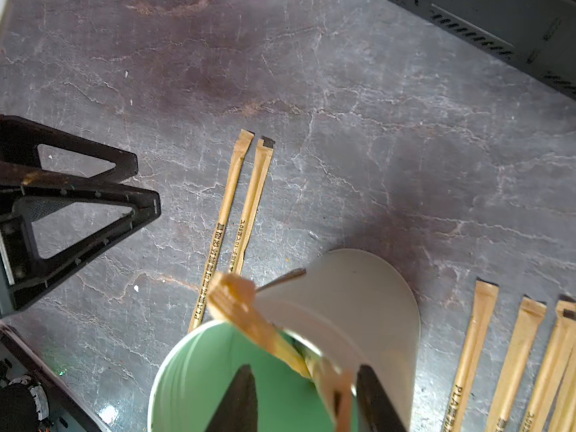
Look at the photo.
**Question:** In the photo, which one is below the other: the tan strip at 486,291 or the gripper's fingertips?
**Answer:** the gripper's fingertips

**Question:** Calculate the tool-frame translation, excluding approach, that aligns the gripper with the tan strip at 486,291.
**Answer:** right: 12.3 centimeters and down: 7.3 centimeters

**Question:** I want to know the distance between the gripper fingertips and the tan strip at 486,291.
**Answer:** about 18.9 centimeters

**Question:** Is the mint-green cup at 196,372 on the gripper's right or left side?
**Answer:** left

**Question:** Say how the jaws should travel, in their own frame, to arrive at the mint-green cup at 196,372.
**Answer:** left: 5.6 centimeters, down: 5.6 centimeters and forward: 4.8 centimeters

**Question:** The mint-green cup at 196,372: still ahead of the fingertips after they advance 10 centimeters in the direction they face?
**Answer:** no

